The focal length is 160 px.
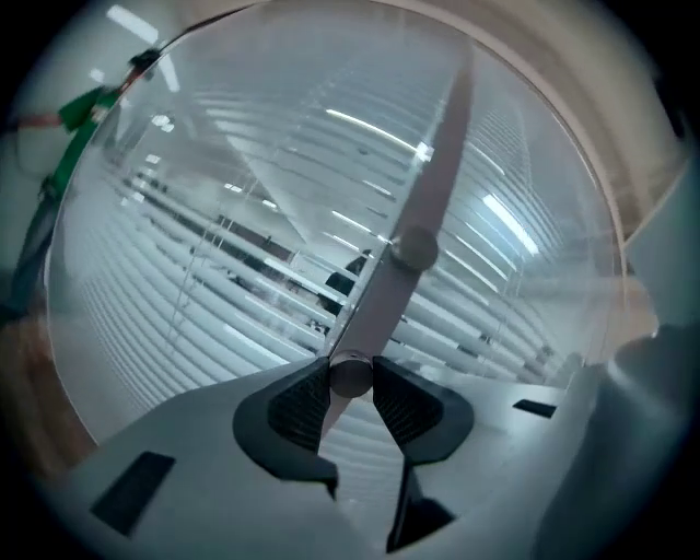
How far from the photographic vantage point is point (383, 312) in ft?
0.460

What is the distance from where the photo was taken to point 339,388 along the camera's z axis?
3.70 inches

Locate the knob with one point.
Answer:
(415,251)

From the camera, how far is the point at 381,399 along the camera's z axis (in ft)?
0.287

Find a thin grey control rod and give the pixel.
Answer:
[377, 307]
